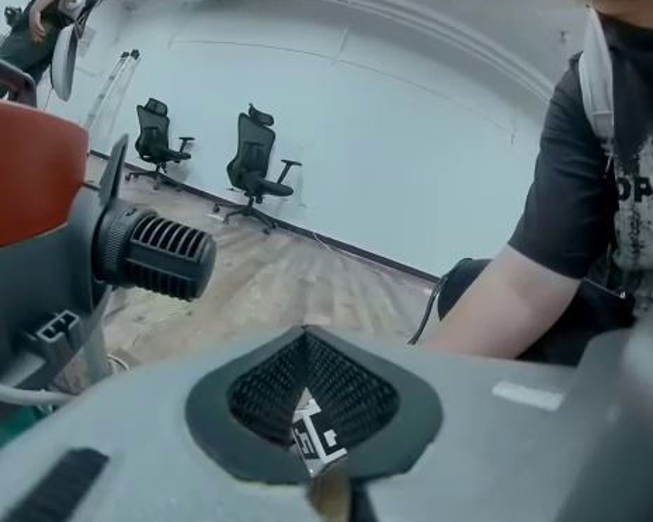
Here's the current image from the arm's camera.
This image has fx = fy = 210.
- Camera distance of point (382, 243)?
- 2.22 m
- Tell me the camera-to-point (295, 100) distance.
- 1.82 m
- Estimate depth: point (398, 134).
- 1.91 m
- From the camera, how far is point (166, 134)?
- 1.81 m
